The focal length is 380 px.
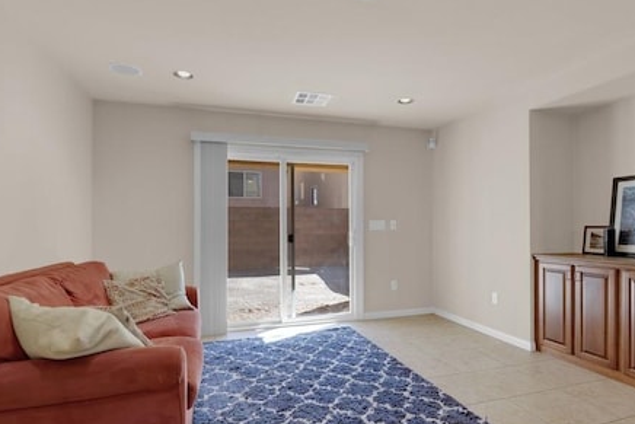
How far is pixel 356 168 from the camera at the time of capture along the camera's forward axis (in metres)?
4.68

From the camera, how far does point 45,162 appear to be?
2852 millimetres

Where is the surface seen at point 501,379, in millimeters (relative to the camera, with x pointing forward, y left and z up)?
(2760, -1418, -1287)

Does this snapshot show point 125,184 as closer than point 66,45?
No

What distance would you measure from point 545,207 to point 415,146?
187 centimetres

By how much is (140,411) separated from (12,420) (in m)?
0.43

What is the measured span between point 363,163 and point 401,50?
2.02 metres

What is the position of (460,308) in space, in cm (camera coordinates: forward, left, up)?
(434, -171, -115)

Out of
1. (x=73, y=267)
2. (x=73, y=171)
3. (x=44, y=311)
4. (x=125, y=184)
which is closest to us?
(x=44, y=311)

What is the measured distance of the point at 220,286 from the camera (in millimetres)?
4115

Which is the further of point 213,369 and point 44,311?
point 213,369

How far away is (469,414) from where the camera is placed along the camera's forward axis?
2223 mm

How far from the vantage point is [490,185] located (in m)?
3.92

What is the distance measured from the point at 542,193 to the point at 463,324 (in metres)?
1.74

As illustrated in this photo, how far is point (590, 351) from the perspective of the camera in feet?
9.42

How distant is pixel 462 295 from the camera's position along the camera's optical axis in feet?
14.2

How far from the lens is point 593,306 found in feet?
9.39

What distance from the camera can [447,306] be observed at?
459 centimetres

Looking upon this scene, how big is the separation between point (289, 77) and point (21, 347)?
2577 millimetres

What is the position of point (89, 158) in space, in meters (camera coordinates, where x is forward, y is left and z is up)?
(3.85, 2.18, 0.51)

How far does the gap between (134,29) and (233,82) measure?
0.96 m

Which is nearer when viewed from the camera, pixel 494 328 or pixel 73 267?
pixel 73 267

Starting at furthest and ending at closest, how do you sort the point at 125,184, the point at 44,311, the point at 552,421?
the point at 125,184 → the point at 552,421 → the point at 44,311
